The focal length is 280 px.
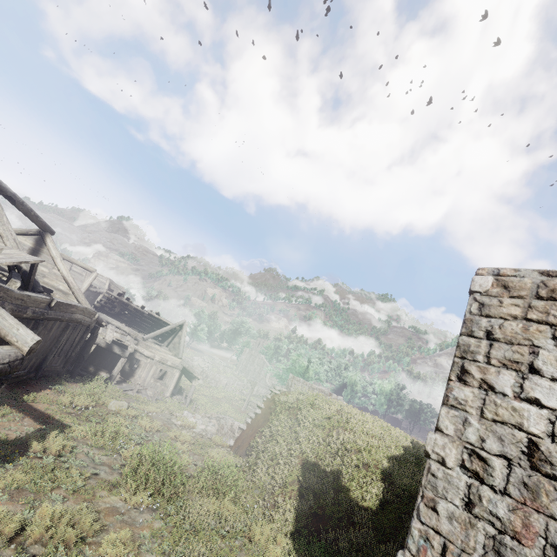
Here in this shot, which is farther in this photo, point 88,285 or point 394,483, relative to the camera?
point 88,285

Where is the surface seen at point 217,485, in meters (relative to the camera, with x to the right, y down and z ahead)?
(-1.75, 5.89, 7.94)

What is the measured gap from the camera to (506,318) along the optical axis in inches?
146

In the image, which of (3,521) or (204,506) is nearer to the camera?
(3,521)

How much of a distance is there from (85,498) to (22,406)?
5.31 metres

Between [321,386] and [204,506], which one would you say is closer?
[204,506]

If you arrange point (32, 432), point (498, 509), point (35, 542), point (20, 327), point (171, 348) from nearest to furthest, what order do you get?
point (498, 509), point (35, 542), point (20, 327), point (32, 432), point (171, 348)

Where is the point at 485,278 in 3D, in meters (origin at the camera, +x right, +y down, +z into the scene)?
(3.05, 0.01, 4.11)

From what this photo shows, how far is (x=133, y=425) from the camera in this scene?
10.7 m

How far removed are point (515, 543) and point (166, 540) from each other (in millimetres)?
5818

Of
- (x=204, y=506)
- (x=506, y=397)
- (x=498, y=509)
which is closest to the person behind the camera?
(x=498, y=509)

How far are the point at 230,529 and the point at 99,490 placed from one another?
10.3ft

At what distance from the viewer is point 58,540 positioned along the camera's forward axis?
454cm

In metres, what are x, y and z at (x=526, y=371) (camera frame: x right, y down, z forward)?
(2.93, 1.09, 3.29)

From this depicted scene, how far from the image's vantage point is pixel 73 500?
5.78 m

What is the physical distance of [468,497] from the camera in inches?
120

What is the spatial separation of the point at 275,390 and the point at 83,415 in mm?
7382

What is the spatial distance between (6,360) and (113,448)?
473cm

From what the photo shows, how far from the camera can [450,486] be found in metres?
3.17

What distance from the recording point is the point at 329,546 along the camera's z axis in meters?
6.64

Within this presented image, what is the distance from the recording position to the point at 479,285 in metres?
4.12

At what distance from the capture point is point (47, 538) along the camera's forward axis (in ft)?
15.1

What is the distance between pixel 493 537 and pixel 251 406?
1342 inches
